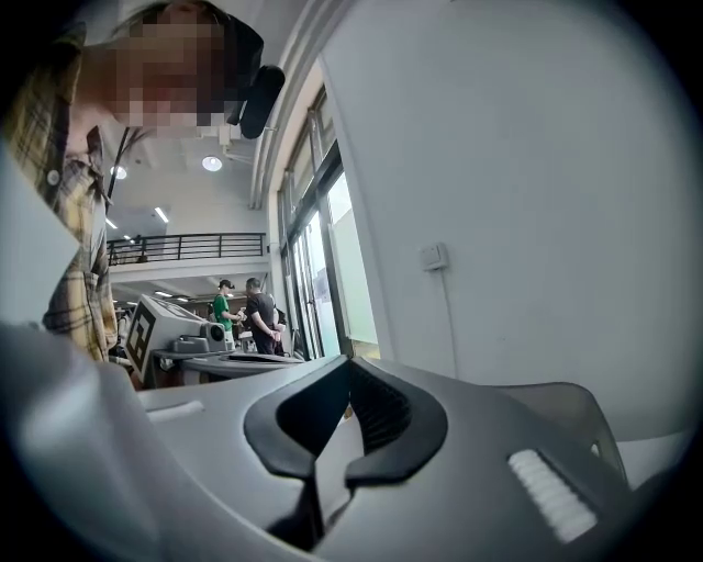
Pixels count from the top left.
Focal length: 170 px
Please report how much more distance separates the camera from the spot at pixel 216,163 than from the spot at pixel 487,285. [meters] Tell me briefly.
Estimated 2.89 m.
How much farther from the camera is the spot at pixel 238,152 than the spot at pixel 312,126 in meters? Tell me briefly.
About 1.24 m further away.
Say which is more distant from the camera: the spot at pixel 216,243 or the spot at pixel 316,337. Answer in a sentence.
That's the spot at pixel 216,243.
dist the spot at pixel 487,285 to the spot at pixel 216,163 in meters? Tell me briefly.
Somewhere around 5.93 m.
The spot at pixel 319,139 is how far from the camera in meters? Tell me briefly.
2.19 m.
Based on this photo, what's the distance between the spot at pixel 319,139 and the spot at pixel 316,337 in meters? Tell me briefly.
Roughly 3.08 m in a straight line.
